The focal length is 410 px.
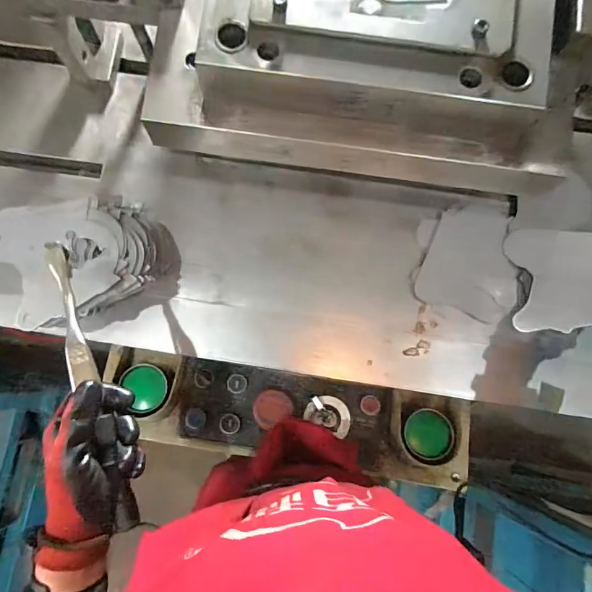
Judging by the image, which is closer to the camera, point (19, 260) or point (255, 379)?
point (19, 260)

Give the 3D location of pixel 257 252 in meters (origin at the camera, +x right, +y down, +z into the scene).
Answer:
(-0.055, -0.054, 0.571)

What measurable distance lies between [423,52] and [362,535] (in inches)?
16.13

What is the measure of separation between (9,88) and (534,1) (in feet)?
2.159

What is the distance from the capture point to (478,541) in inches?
30.88

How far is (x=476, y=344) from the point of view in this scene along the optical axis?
0.552 m

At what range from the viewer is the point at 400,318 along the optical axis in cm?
55.2

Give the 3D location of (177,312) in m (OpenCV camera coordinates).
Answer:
(-0.159, 0.027, 0.535)

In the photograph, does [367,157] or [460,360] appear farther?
[460,360]

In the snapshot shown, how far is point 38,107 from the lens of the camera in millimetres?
609

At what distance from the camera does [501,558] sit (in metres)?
0.730

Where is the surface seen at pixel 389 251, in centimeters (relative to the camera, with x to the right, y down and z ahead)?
(12.2, -5.3, 56.1)

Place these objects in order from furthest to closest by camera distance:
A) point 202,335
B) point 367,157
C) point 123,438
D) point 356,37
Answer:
1. point 202,335
2. point 367,157
3. point 356,37
4. point 123,438

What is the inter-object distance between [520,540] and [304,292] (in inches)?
22.94

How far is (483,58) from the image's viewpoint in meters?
0.402

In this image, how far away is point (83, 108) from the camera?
0.603m

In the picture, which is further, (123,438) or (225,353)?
(225,353)

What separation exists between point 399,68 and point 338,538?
0.400 m

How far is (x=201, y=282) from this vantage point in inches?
21.78

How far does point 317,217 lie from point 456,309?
22.1 centimetres

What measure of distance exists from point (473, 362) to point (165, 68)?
50.1cm

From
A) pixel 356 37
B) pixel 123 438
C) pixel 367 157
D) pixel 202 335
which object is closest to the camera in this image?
pixel 123 438

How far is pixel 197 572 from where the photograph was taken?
21.8 cm
